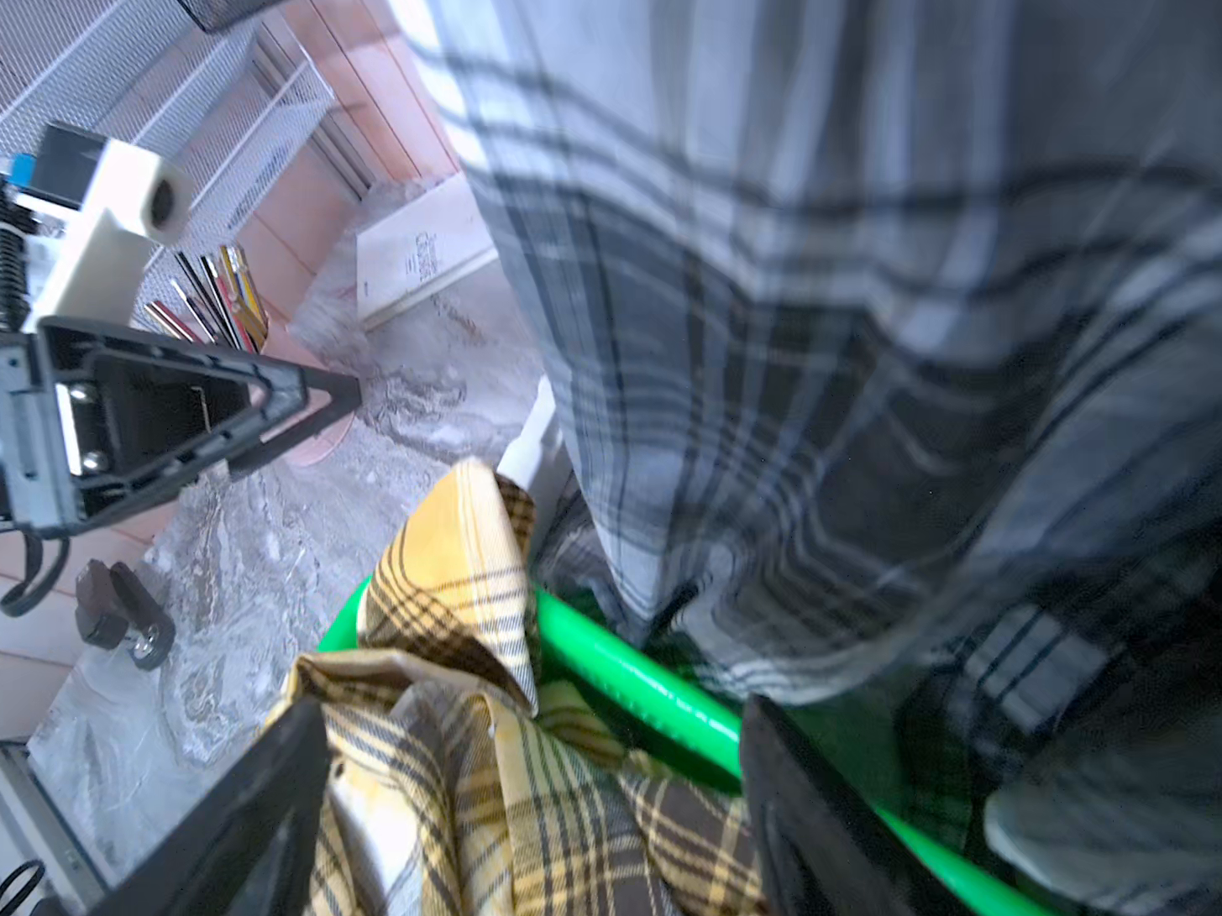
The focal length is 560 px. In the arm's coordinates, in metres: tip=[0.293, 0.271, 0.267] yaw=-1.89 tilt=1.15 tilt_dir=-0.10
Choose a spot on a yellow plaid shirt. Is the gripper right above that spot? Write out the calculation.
Yellow plaid shirt: at (460, 575)
Where the gripper would land: (718, 796)
Gap right in the image ~ -0.103 m
Gap up in the image ~ 0.084 m
Image right, in the arm's axes = (cos(yaw), sin(yaw)) = (cos(-1.89), sin(-1.89)) = (-0.314, -0.949)
Image up, in the arm's axes = (-sin(yaw), cos(yaw)) = (0.949, -0.314)
Move = gap right * image right + gap up * image up = -0.103 * (-0.314, -0.949) + 0.084 * (0.949, -0.314) = (0.112, 0.071) m
New position = tip + move = (0.293, 0.271) + (0.112, 0.071) = (0.405, 0.342) m
Distance to move = sqrt(0.112**2 + 0.071**2) = 0.133 m
Lined up (within 0.02 m)? 0.133 >= 0.02, so no
